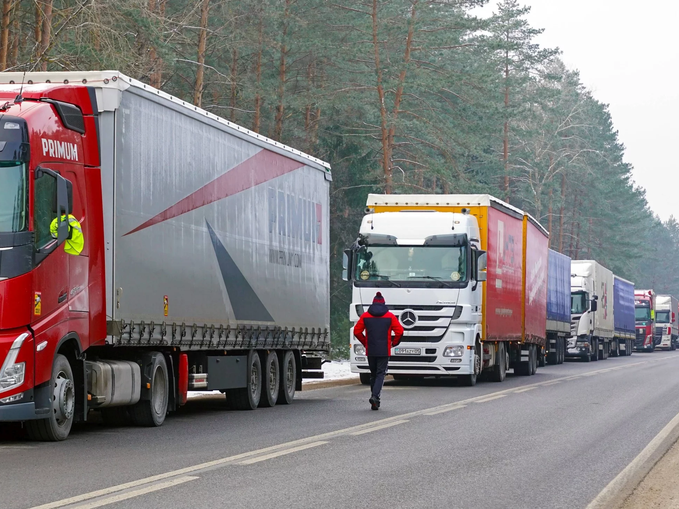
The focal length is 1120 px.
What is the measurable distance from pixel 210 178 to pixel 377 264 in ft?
27.7

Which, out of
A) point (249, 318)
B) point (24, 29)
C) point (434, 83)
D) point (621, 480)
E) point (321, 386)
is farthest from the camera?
point (434, 83)

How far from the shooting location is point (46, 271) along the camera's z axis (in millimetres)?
11006

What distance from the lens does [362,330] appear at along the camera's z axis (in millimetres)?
17342

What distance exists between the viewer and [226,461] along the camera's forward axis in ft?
33.8

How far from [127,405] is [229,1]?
28.8 metres

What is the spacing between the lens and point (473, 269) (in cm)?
2268

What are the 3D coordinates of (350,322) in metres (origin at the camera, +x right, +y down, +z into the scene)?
(0.26, 1.66, 27.50)

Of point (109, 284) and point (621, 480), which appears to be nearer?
point (621, 480)

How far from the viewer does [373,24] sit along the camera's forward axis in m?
40.7

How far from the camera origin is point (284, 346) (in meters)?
17.8

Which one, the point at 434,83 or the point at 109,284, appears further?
the point at 434,83

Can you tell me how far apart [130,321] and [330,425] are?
10.1ft

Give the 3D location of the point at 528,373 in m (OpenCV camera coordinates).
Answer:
(5.09, 3.20, 30.24)

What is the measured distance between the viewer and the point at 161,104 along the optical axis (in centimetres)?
1347

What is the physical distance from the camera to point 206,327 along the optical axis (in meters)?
14.7

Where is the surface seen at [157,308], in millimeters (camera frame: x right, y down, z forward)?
(-2134, 641, 13235)

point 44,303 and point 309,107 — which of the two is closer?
point 44,303

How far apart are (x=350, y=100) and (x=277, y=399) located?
23993 mm

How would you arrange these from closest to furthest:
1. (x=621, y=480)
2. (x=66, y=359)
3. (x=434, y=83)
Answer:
(x=621, y=480) → (x=66, y=359) → (x=434, y=83)

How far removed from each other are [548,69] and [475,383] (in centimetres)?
5601

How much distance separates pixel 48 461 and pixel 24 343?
1.30 m

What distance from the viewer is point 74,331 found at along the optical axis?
1160cm
